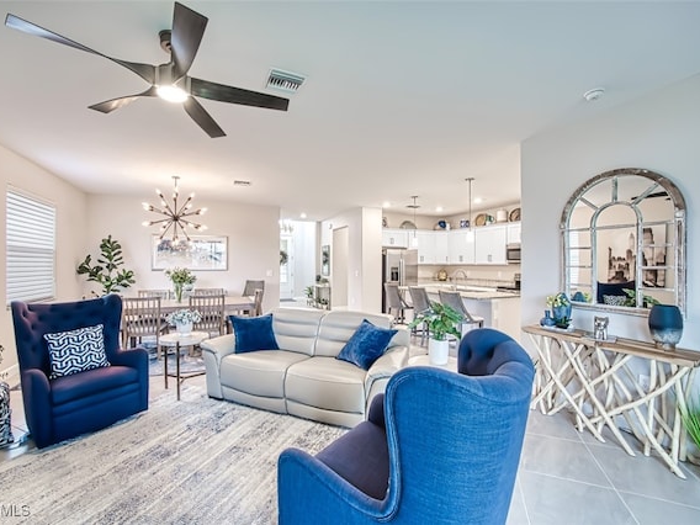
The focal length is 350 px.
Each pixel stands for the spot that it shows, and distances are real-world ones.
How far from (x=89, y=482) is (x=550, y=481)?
2.80 metres

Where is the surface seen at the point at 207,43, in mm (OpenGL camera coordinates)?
(-817, 1251, -2001)

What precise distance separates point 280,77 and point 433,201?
505cm

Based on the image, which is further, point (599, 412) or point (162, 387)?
point (162, 387)

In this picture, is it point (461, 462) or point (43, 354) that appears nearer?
point (461, 462)

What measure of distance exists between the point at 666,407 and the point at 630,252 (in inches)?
45.2

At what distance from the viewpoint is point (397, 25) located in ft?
6.09

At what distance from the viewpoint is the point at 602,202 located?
3024 mm

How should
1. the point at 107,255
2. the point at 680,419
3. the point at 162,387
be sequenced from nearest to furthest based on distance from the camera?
the point at 680,419 < the point at 162,387 < the point at 107,255

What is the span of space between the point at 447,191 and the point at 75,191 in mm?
6175

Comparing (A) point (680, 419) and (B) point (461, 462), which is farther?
(A) point (680, 419)

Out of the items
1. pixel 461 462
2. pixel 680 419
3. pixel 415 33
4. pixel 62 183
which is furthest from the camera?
pixel 62 183

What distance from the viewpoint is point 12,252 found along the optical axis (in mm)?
3963

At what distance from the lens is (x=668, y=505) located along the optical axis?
2.01 meters

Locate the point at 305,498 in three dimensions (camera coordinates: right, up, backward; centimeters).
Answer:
(-17, -87, -130)

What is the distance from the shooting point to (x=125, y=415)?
2.87m

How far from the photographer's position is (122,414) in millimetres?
2850

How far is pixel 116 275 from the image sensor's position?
249 inches

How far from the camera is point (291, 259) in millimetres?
12469

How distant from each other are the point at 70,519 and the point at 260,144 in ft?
10.5

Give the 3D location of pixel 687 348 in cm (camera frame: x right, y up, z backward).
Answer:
(232, -59, -252)

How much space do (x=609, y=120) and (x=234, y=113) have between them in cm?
308

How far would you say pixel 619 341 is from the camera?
2.70 metres
